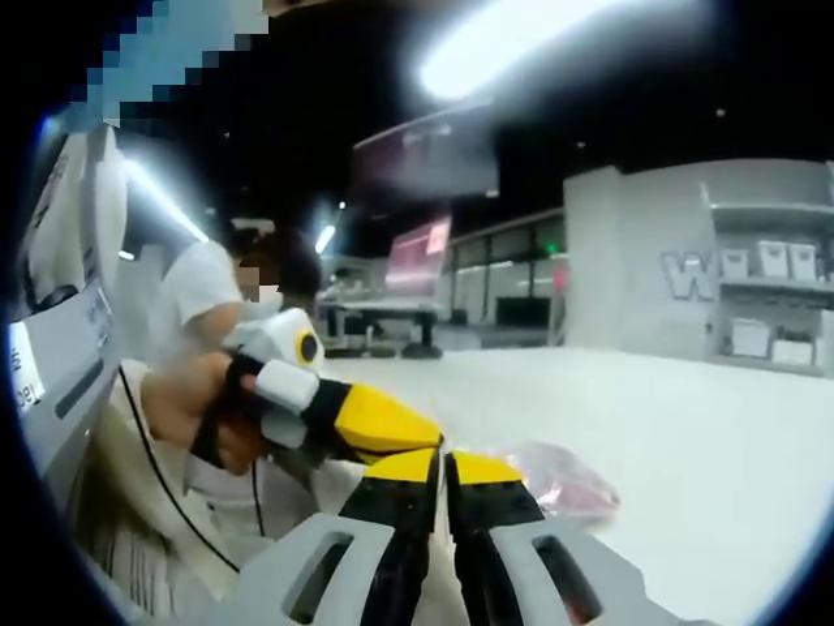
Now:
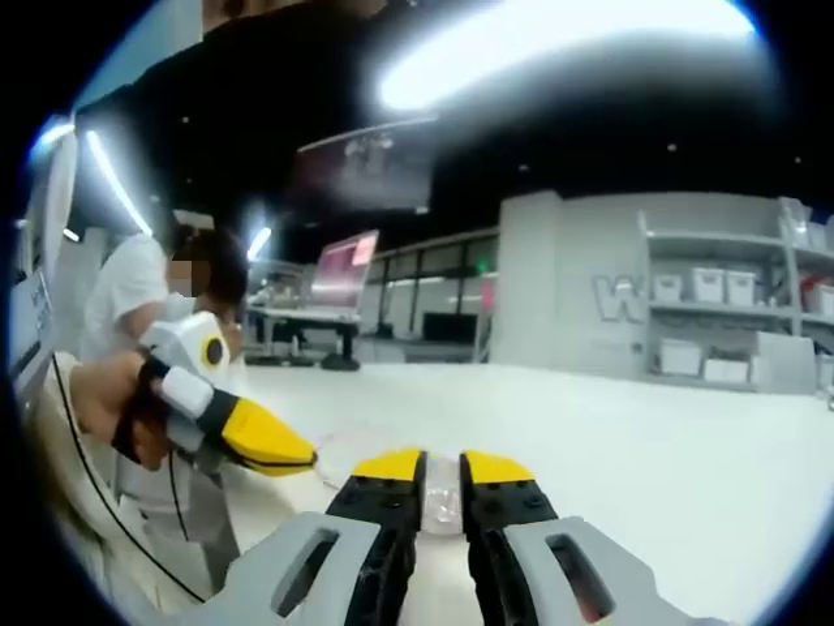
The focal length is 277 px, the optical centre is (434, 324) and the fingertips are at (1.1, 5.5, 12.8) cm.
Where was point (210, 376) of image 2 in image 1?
[310, 368]
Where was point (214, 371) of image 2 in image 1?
[309, 364]
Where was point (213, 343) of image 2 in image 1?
[306, 338]
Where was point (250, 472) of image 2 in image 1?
[354, 467]
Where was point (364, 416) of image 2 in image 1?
[446, 405]
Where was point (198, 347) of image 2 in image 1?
[292, 342]
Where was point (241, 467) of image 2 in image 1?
[345, 462]
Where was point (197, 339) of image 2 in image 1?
[289, 335]
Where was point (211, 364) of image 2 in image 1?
[305, 358]
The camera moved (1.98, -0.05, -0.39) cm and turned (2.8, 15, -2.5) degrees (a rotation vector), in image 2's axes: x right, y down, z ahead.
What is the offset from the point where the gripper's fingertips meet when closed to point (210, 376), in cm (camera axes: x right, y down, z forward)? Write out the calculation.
Match in image 1: (310, 368)
Lens distortion: too large to triangulate
Depth ≈ 17.1 cm
Right of the camera ≈ -18.6 cm
Down from the camera ≈ 4.3 cm
Offset = (right, down, depth) − fingertips = (-18.6, 4.3, 17.1) − (1.1, 5.5, 12.8) = (-19.7, -1.2, 4.3) cm
Is that point where the fingertips would close? no
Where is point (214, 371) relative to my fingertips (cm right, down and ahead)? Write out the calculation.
Match in image 1: (309, 364)
Lens distortion: too large to triangulate
Depth ≈ 17.9 cm
Right of the camera ≈ -18.8 cm
Down from the camera ≈ 4.0 cm
Offset = (right, down, depth) − fingertips = (-18.8, 4.0, 17.9) − (1.1, 5.5, 12.8) = (-19.9, -1.5, 5.1) cm
Is that point where the fingertips would close? no
